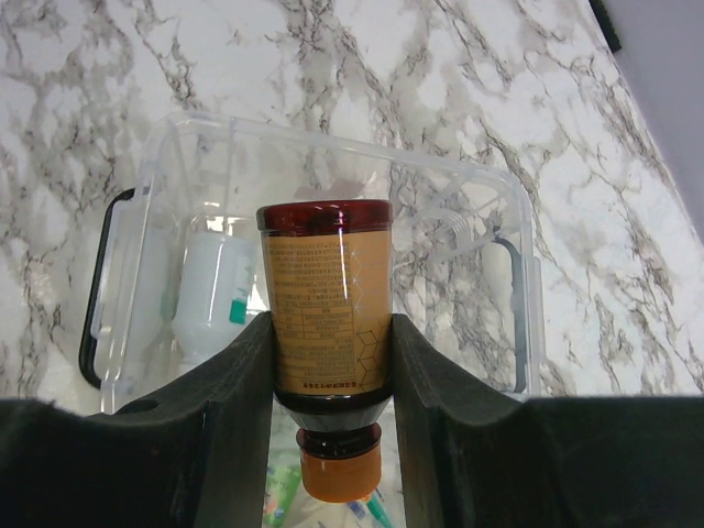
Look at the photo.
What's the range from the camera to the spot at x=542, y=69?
Maybe 46 centimetres.
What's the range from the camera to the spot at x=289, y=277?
Maybe 13 centimetres.
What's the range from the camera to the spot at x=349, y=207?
Maybe 13 centimetres.
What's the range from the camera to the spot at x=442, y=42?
Maybe 43 centimetres.
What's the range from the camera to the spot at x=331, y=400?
Maybe 13 centimetres.
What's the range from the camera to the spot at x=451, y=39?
Maybe 43 centimetres.
